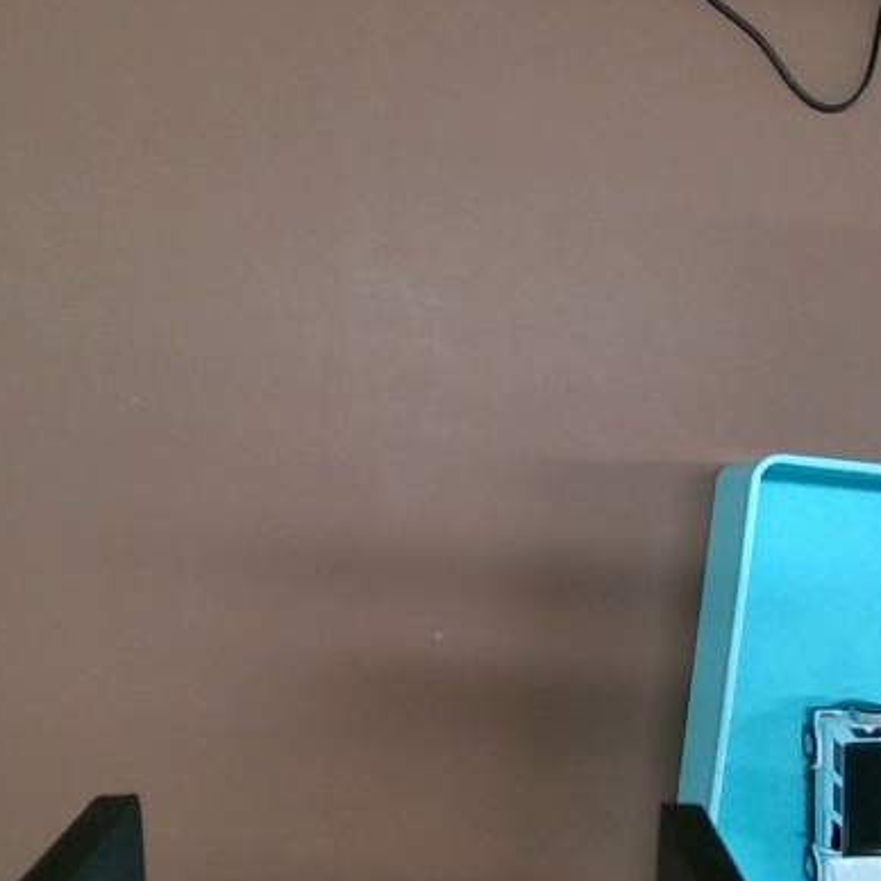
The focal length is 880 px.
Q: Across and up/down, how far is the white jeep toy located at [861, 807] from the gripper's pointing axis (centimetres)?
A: right 24.2 cm; down 15.3 cm
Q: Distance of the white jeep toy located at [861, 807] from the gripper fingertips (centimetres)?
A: ~43.0 cm
